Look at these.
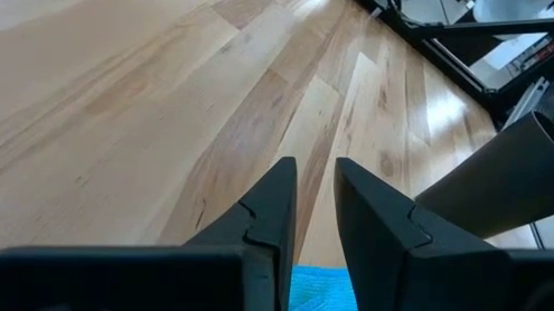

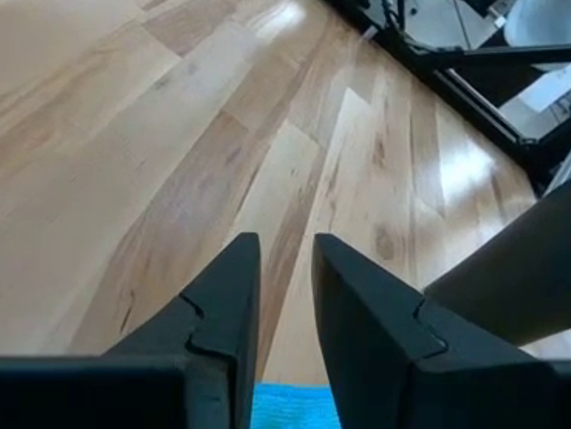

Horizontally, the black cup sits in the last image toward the right.
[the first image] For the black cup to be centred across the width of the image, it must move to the left.
